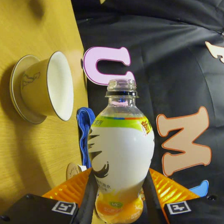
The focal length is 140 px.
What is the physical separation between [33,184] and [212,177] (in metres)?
0.903

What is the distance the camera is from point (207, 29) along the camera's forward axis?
2.645 feet

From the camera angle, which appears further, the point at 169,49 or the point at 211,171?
the point at 169,49

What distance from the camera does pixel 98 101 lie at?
2.334 ft

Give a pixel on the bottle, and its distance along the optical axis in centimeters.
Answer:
[121,153], 9.3 centimeters

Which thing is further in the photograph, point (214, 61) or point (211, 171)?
point (214, 61)

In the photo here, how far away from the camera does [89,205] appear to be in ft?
0.248

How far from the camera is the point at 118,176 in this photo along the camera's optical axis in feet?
0.317

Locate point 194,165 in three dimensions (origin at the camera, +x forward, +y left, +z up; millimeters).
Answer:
(582, -447, -339)

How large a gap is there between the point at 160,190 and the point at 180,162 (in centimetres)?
63.9

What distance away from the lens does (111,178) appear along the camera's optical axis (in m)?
0.098

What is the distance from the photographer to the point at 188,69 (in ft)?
2.342

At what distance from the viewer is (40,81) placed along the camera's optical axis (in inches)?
3.92

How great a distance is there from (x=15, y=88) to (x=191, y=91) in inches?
31.60

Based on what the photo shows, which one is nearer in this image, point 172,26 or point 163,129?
point 163,129

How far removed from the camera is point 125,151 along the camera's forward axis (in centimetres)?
9.3

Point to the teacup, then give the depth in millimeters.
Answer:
(47, 86), 100 millimeters

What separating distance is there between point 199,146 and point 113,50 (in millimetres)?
808

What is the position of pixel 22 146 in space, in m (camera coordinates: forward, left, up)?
(0.119, 0.098, -0.043)
